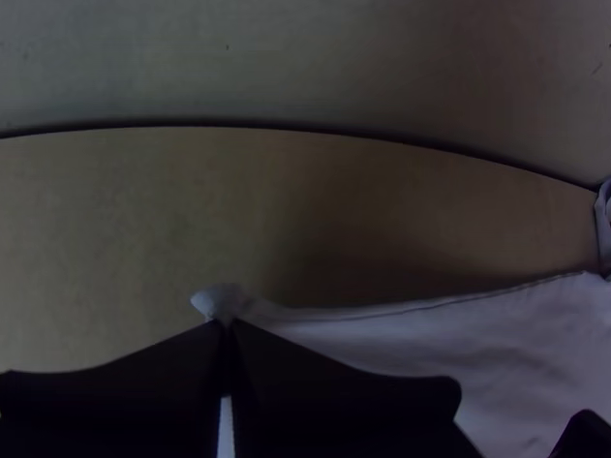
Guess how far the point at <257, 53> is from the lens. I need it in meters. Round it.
0.17 meters.
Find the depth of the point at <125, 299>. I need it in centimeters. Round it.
16 centimeters.
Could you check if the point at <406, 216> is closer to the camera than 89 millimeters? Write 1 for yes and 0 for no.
0
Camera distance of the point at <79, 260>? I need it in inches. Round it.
6 inches.
